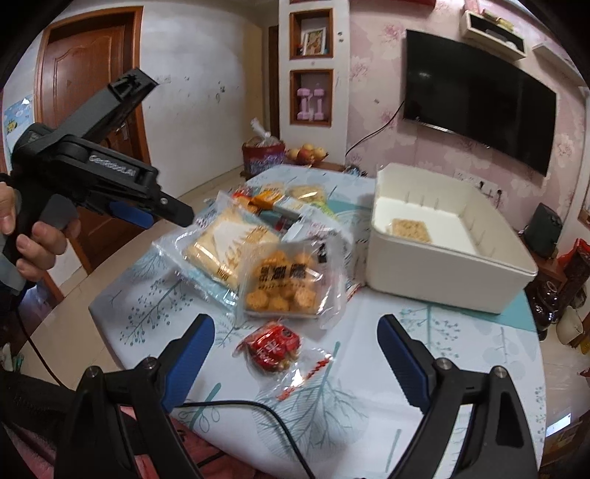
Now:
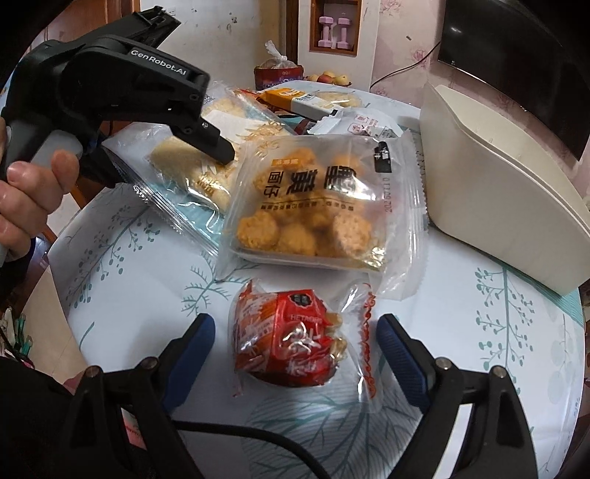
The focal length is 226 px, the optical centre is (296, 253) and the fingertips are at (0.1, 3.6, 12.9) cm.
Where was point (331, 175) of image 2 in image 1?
[293, 269]
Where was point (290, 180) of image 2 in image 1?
[273, 272]
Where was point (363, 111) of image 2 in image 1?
[317, 215]
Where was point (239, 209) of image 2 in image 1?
[246, 288]
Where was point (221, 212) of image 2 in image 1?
[233, 289]
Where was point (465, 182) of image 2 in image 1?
[377, 259]
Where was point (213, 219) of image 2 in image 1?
[228, 293]
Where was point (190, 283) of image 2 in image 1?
[219, 330]
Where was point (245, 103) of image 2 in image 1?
[242, 210]
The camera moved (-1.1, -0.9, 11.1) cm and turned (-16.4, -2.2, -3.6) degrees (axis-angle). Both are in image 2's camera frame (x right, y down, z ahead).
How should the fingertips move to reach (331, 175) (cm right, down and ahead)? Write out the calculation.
Match in image 1: (293, 269)
Lens distortion: small
Without the rotation = (293, 269) rotated by (16.4, 2.2, 3.6) degrees = (303, 204)
Shift in y = 204 - 175 = 29 px
Pixels from centre = 204 - 253 = -49 px
Depth = (focal length * move down - pixels from centre * move ahead) / shift = (226 * (-0.9) - (-49) * 11.1) / 29 = (-203.4 - (-543.9)) / 29 = 340.5 / 29 = 11.7 cm
Right of the camera ≈ 1.9 cm
Down from the camera ≈ -4.3 cm
From the fingertips = (right, down, depth) - fingertips = (1.9, -4.3, 11.7) - (0.1, 3.6, 12.9) = (1.8, -7.9, -1.2) cm
Is that point where the fingertips would close? no
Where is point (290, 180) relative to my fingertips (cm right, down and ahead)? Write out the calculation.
Match in image 1: (273, 272)
Lens distortion: too large to triangulate
Depth by eye ≈ 11.8 cm
Right of the camera ≈ -0.3 cm
Down from the camera ≈ -4.0 cm
From the fingertips = (right, down, depth) - fingertips = (-0.3, -4.0, 11.8) - (0.1, 3.6, 12.9) = (-0.4, -7.6, -1.1) cm
Is that point where the fingertips would close? no
